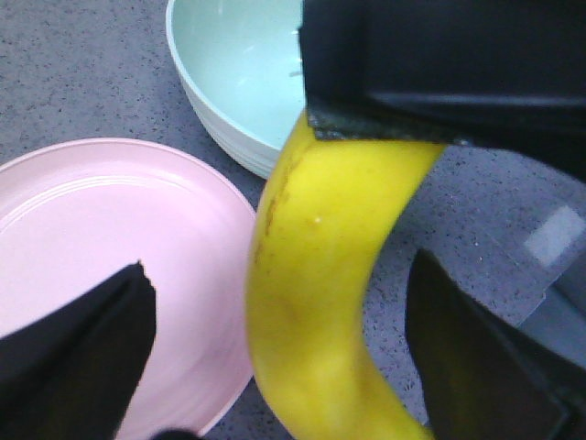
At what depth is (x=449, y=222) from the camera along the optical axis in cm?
34.2

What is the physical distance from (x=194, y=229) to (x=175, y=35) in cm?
12.1

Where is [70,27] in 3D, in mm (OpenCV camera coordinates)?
(-186, -143, 376)

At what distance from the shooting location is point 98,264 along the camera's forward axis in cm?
27.9

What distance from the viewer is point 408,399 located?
0.275 m

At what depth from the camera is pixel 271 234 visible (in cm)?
9.7

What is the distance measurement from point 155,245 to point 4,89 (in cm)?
17.4

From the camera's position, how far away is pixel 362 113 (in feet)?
0.276

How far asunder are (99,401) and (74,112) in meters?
0.298

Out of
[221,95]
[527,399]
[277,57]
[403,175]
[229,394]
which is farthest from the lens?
[277,57]

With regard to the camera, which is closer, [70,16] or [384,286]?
[384,286]

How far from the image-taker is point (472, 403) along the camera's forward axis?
0.088 m

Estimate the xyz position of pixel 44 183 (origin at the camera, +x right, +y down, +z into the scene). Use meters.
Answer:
(-0.159, -0.010, 0.288)

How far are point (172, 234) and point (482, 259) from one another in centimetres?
22.1

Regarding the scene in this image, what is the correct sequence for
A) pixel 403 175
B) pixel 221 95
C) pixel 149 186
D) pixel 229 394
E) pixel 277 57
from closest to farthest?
pixel 403 175, pixel 229 394, pixel 149 186, pixel 221 95, pixel 277 57

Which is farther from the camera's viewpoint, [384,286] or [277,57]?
[277,57]

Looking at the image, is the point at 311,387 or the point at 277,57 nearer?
the point at 311,387

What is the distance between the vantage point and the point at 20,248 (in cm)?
27.4

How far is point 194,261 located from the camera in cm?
28.8

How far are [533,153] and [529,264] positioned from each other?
0.282m

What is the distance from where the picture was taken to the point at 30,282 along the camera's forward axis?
10.51 inches

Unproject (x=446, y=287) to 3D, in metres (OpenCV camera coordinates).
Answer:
(0.035, 0.020, 0.102)

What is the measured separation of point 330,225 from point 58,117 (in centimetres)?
30.5
